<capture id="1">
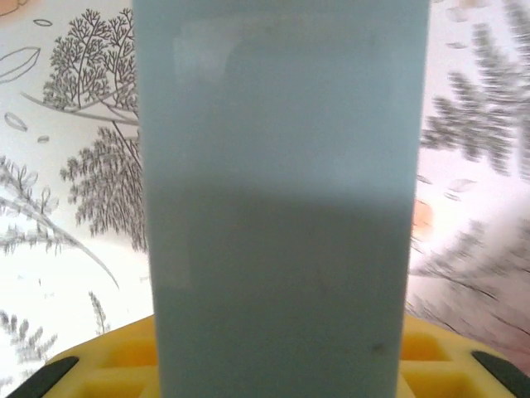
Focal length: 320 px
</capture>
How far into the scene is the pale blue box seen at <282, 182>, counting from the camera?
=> The distance between the lens and the pale blue box seen at <282, 182> is 48 mm.
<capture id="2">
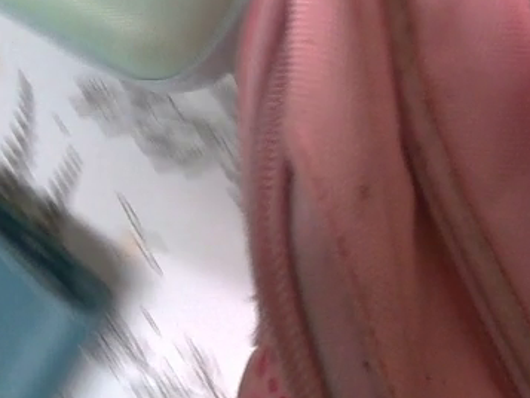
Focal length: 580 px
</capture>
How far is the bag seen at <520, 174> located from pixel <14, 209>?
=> Straight-line distance, the bag seen at <520, 174> to pixel <14, 209>: 145 mm.
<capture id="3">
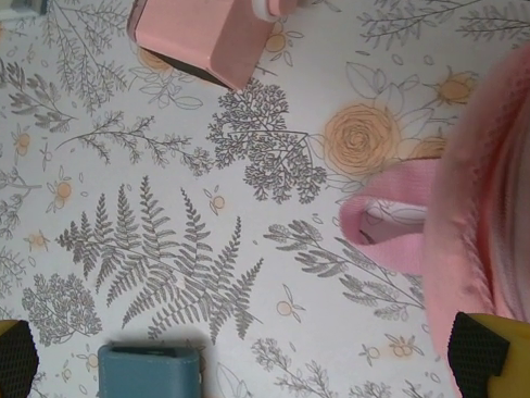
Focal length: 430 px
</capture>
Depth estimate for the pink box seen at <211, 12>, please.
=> The camera is separated from the pink box seen at <211, 12> by 205 mm.
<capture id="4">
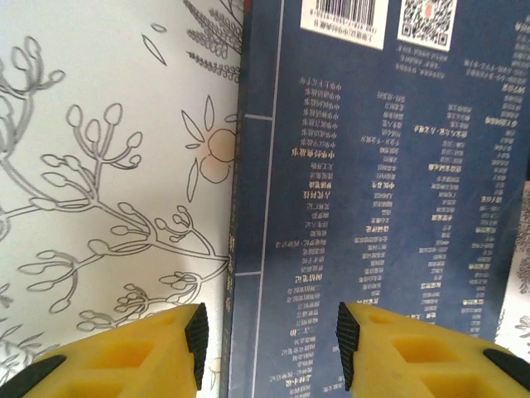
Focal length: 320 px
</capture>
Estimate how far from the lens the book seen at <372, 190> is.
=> The camera's distance to the book seen at <372, 190> comes out to 118 mm.
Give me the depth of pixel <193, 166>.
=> The camera's distance to pixel <193, 166> comes out to 100 mm.
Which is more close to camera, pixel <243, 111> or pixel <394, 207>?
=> In this photo, of pixel <243, 111> and pixel <394, 207>, the one closer to the camera is pixel <243, 111>.
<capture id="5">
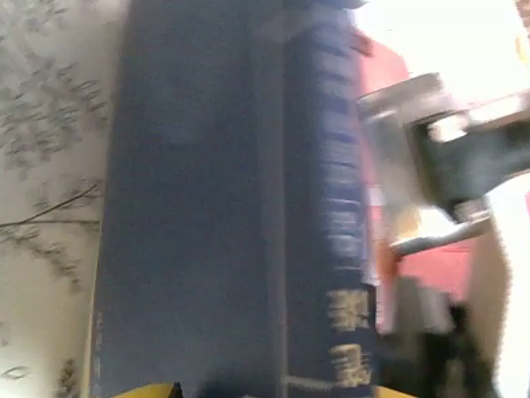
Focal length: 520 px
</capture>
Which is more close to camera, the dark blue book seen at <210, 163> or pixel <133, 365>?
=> In the comparison between the dark blue book seen at <210, 163> and pixel <133, 365>, the closer to the camera is the dark blue book seen at <210, 163>.
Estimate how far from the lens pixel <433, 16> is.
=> Along the camera's viewing axis, pixel <433, 16> is 408 mm out.
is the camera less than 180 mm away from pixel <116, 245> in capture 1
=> yes
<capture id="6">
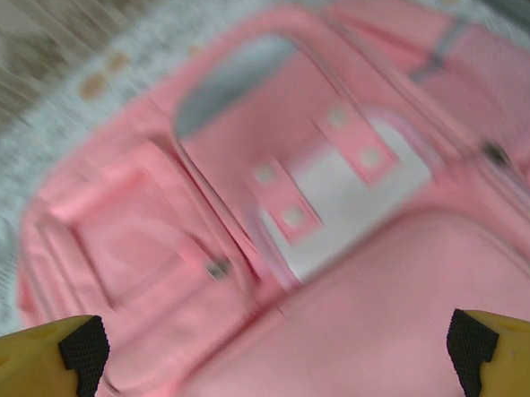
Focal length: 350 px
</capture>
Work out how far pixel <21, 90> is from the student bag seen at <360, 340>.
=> distance from pixel <21, 90> to the student bag seen at <360, 340> is roughly 512 mm
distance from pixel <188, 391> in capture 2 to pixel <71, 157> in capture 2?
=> The straight-line distance between pixel <188, 391> in capture 2 and pixel <71, 157> in capture 2 is 74 mm.
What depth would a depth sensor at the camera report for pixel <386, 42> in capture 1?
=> The camera is separated from pixel <386, 42> in capture 1 by 47 mm.
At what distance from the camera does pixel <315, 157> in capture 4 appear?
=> Judging by eye, pixel <315, 157> in capture 4 is 107 mm from the camera.
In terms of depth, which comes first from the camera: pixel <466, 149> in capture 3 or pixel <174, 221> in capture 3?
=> In the comparison between pixel <466, 149> in capture 3 and pixel <174, 221> in capture 3, the closer to the camera is pixel <466, 149> in capture 3.
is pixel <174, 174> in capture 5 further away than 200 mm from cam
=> no
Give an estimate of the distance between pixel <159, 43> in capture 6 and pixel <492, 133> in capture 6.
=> Measured point to point, pixel <159, 43> in capture 6 and pixel <492, 133> in capture 6 are 351 mm apart.
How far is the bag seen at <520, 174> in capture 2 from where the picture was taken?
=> The camera's distance to the bag seen at <520, 174> in capture 2 comes out to 91 mm.
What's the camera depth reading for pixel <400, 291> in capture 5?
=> The camera sees pixel <400, 291> in capture 5 at a depth of 163 mm.
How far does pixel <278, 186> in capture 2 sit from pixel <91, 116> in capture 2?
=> The straight-line distance between pixel <91, 116> in capture 2 and pixel <278, 186> in capture 2 is 97 mm.
